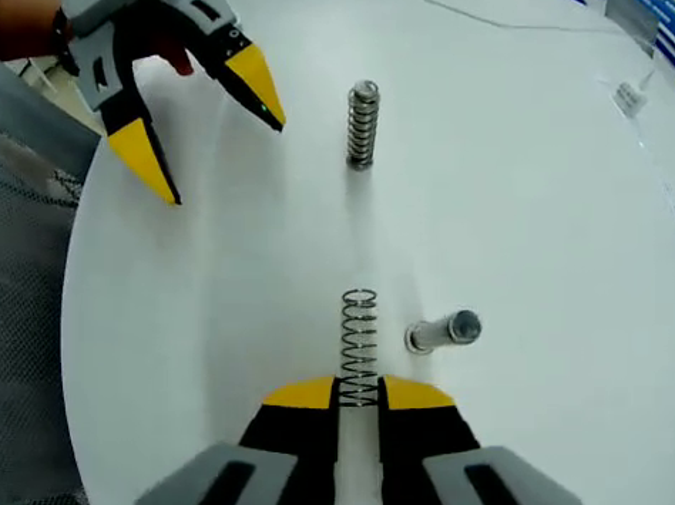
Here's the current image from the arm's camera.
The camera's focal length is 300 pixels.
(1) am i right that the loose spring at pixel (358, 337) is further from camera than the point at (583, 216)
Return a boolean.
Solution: false
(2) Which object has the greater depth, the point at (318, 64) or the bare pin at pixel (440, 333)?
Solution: The point at (318, 64) sits farther back.
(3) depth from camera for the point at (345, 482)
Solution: About 0.116m.
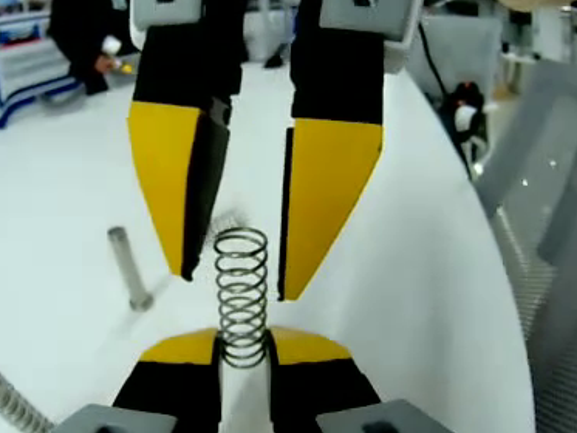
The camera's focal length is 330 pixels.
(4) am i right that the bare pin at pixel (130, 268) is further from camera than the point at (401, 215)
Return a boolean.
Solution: false
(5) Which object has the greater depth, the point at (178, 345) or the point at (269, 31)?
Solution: The point at (269, 31) sits farther back.
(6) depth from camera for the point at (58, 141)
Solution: About 0.528m.
